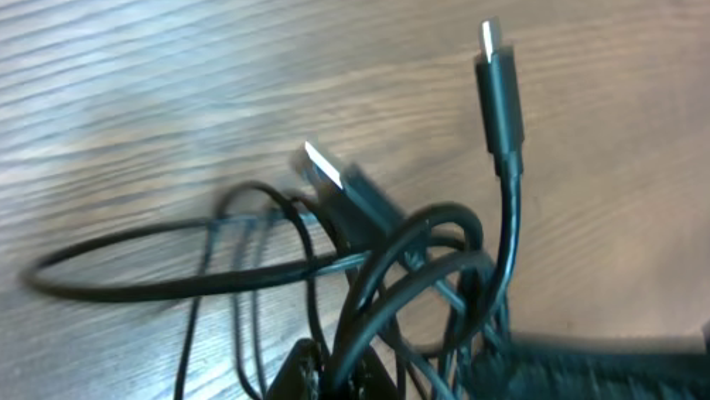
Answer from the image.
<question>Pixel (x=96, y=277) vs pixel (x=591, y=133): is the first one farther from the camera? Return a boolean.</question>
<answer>false</answer>
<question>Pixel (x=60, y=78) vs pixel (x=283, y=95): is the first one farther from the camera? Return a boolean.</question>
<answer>false</answer>
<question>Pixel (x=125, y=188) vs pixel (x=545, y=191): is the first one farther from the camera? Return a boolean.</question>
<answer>false</answer>
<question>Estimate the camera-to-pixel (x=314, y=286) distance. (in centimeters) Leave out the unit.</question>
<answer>33.0</answer>
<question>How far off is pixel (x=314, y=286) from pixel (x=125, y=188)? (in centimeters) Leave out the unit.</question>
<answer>14.1</answer>
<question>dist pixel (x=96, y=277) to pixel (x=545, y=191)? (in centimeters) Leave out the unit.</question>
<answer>35.8</answer>
